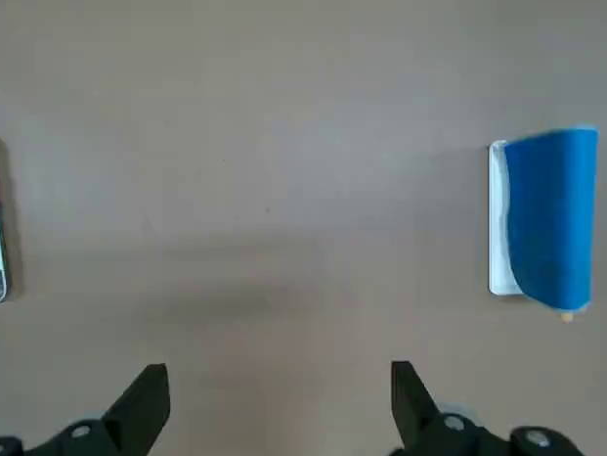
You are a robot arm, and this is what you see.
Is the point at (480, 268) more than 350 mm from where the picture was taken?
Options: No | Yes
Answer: Yes
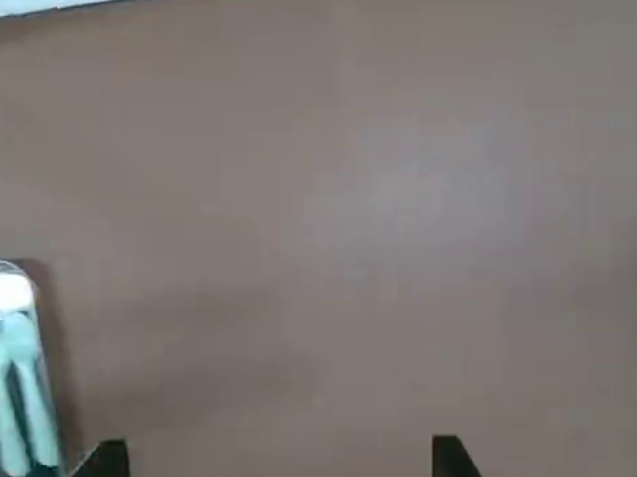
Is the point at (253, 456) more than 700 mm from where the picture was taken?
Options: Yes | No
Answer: No
